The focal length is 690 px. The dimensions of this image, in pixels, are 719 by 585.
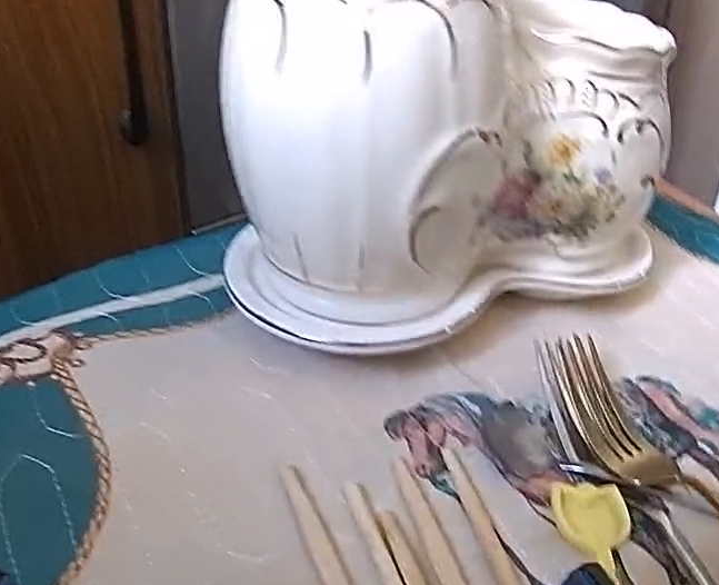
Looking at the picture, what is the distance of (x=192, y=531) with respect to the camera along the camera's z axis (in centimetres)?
18.0

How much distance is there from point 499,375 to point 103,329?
148 mm

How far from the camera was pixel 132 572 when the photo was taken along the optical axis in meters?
0.166

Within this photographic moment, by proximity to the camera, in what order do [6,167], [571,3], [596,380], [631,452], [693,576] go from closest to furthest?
[693,576] < [631,452] < [596,380] < [571,3] < [6,167]

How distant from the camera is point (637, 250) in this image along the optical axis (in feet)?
0.923

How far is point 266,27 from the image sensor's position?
0.180 meters

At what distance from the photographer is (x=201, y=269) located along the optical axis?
28.6cm

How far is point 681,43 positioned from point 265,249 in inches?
33.08

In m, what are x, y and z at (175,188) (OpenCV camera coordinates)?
(-0.126, -0.075, 0.462)

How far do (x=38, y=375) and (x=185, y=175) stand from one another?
0.264 metres

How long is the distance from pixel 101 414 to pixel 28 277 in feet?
0.811

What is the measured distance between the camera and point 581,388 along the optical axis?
9.23 inches

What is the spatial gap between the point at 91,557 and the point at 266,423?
0.072 metres

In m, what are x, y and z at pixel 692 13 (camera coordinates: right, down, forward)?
(0.470, -0.401, 0.824)

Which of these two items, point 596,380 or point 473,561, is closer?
point 473,561

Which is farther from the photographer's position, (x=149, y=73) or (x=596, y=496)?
(x=149, y=73)

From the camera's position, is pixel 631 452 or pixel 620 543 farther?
pixel 631 452

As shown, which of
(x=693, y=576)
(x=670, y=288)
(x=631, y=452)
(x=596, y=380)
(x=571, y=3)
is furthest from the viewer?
(x=670, y=288)

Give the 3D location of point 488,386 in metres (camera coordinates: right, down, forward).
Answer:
(0.046, 0.032, 0.238)

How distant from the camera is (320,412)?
224mm

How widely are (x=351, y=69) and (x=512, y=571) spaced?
0.141m

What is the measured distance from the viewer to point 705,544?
183 millimetres

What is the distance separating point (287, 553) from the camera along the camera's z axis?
0.177 meters
